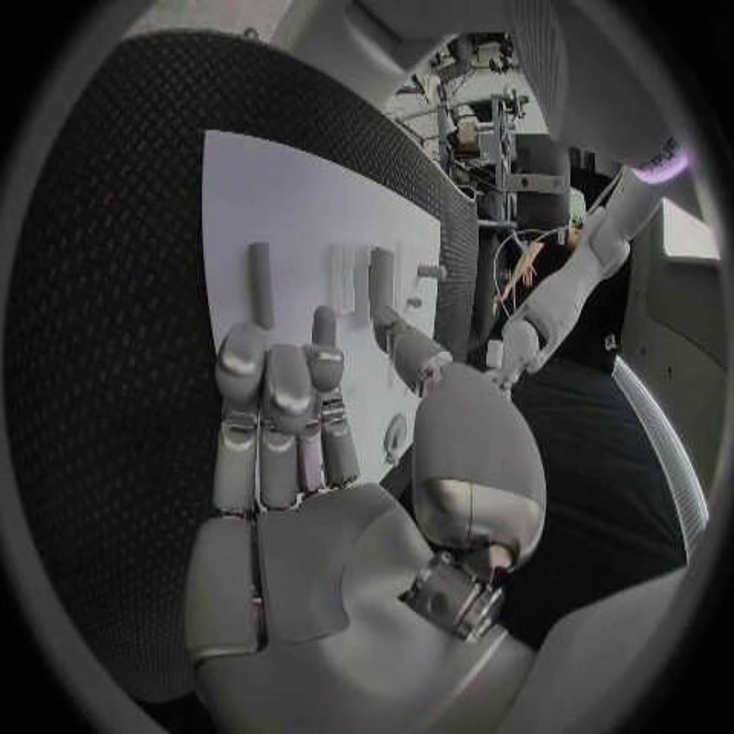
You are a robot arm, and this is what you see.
How far is the spot at (357,389) from where the picture was taken?
Answer: ~25.7 centimeters
How far is the spot at (363,272) from where the picture was taken?
Answer: ~22.4 centimeters
How far is the spot at (236,245) from where the picture was taken?
Answer: ~12.2 centimeters
How far is the spot at (369,386) from where the picture was taken?
Answer: ~27.5 centimeters
How far is the spot at (363,182) from where the picture was taken?
Answer: ~19.5 centimeters
How far is the spot at (194,283) from where the picture was taken?
Answer: ~10.7 centimeters
Please report the distance between the lens and the spot at (506,375).
Answer: ~37.9 centimeters
